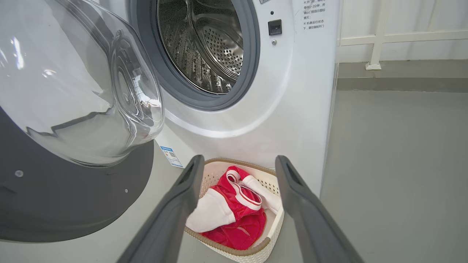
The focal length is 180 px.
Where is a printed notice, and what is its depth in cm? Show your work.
Pixel: (312, 19)
Opposite edges: (302, 15), (324, 15)
Size in the image = 324 - 302 = 22 px
Physical size ~ 3.0 cm
Distance = focal length * physical size / size in the image = 180 * 3.0 / 22 = 24.5 cm
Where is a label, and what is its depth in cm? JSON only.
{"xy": [168, 151], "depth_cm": 71.4}
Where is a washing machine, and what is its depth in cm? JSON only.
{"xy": [268, 75], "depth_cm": 35.9}
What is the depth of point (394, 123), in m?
0.704
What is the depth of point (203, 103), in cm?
48.8
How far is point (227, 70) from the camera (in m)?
0.734
